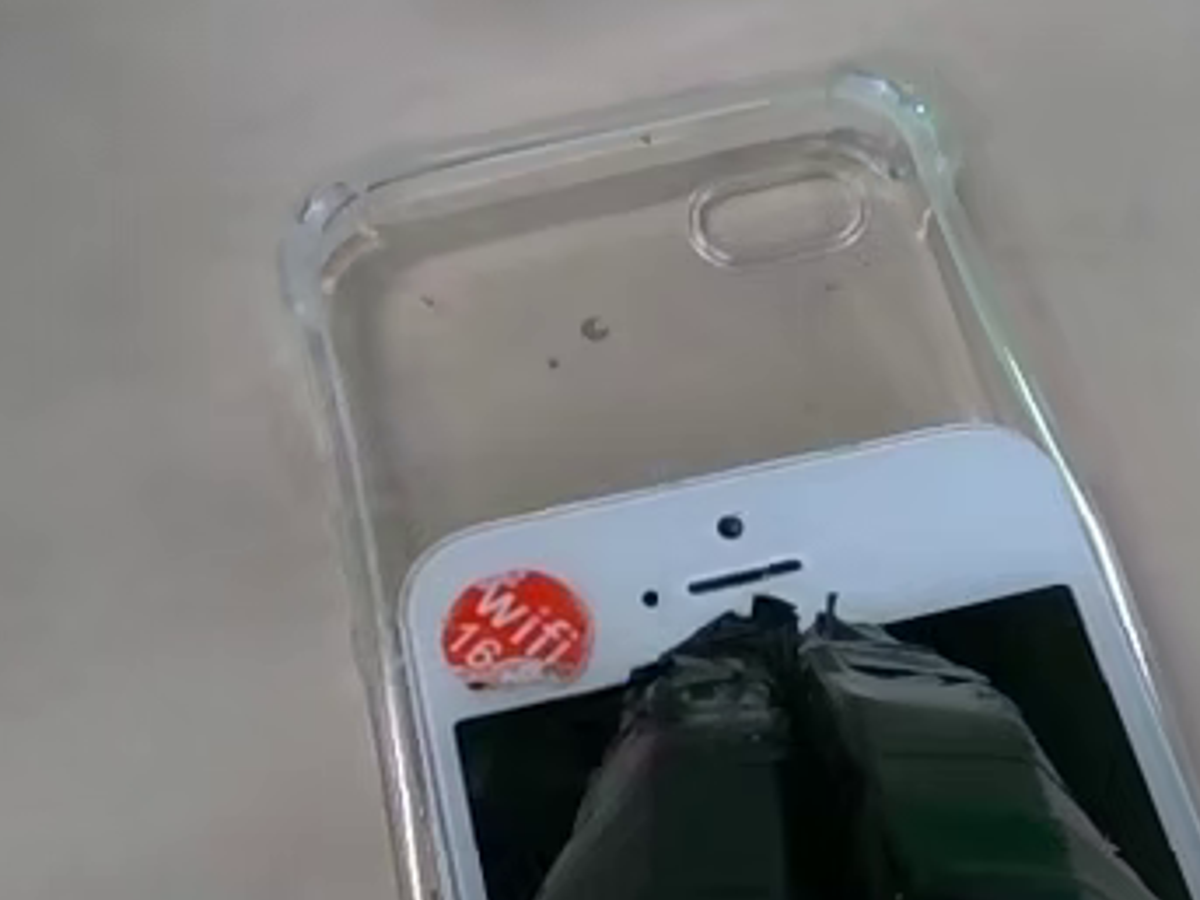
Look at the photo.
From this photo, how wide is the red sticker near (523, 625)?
~11 millimeters.
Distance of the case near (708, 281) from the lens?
~122 millimeters.
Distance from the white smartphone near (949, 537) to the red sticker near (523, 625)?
~34 millimeters.
